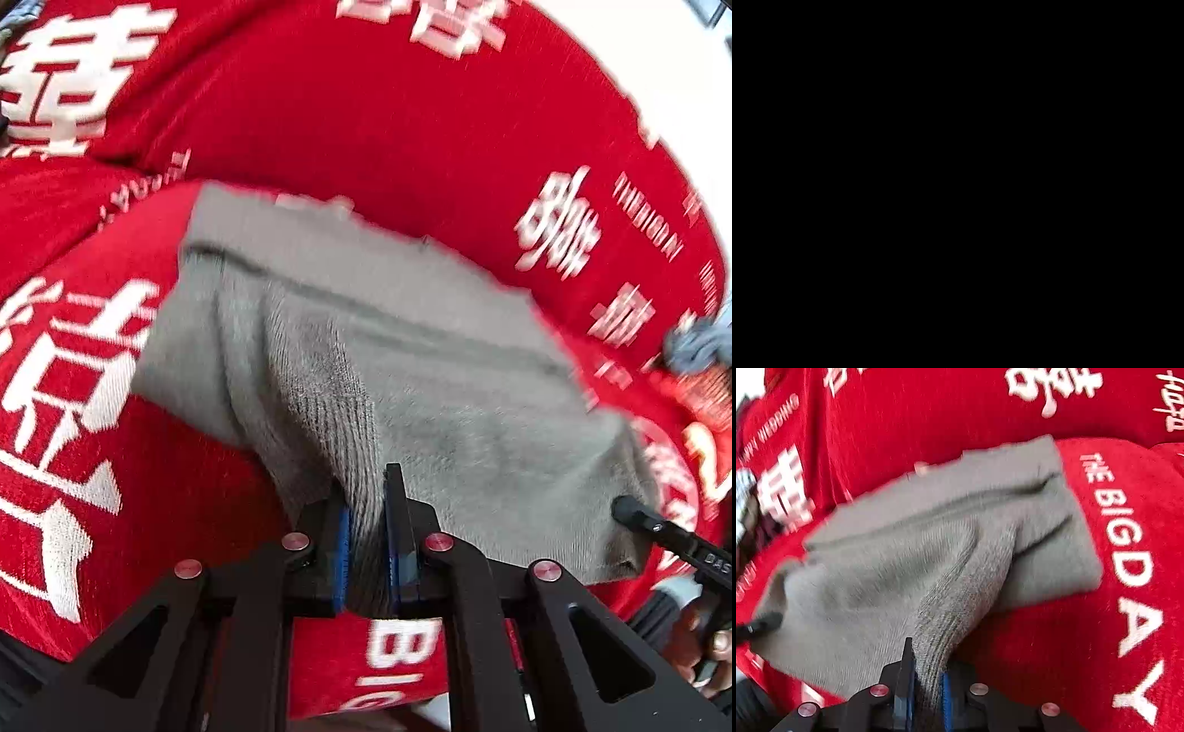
Find which of the spot at <1034, 541> and the spot at <957, 693> lies farther from the camera.

I think the spot at <1034, 541>.

How far back from the lens is the spot at <951, 415>?

Approximately 409 millimeters.

The spot at <835, 418> — depth?

Estimated at 474 millimeters.

Checking: how far is the spot at <809, 414> from my camera right now?

The camera is 475 millimeters from the spot at <809, 414>.

is the spot at <911, 413> more distant from the lens than the spot at <1001, 720>
True or false?

True.

Compute the norm of the vector from the spot at <1034, 541> to the spot at <957, 693>.

Best guess: 127 millimeters.

